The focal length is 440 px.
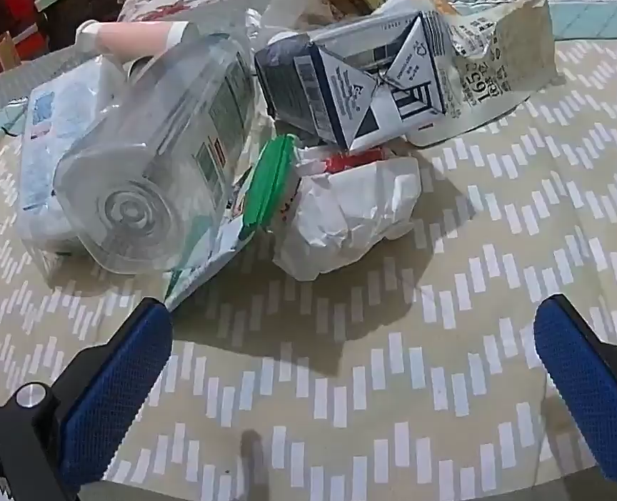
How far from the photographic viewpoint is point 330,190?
146 mm

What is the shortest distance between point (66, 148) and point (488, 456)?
0.224 metres

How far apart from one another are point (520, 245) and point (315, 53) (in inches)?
4.45

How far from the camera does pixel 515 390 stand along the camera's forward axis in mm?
136

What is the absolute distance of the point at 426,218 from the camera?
7.51 inches

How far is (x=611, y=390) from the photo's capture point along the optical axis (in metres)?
0.068

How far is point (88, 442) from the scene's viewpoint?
7.2cm

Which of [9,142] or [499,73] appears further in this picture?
[9,142]

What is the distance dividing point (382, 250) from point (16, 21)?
2093mm

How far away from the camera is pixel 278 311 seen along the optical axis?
18.0 cm

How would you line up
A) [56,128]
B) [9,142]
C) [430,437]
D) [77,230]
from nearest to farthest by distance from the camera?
[430,437]
[77,230]
[56,128]
[9,142]

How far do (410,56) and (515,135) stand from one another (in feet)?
0.314

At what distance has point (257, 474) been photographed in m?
0.140

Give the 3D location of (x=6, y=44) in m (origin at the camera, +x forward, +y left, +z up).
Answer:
(1.273, 1.203, 0.725)

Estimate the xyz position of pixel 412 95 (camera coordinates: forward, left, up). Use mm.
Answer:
(152, -38, 57)

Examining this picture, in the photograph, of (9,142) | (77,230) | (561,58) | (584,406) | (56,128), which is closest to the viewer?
(584,406)

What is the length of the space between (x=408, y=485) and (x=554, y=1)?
395 mm

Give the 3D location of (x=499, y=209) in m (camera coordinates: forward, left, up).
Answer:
(0.183, -0.085, 0.017)

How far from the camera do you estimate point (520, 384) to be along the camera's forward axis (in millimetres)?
137

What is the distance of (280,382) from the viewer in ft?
0.528

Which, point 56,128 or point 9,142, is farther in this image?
point 9,142

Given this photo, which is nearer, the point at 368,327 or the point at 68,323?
the point at 368,327

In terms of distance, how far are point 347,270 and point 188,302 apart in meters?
0.072
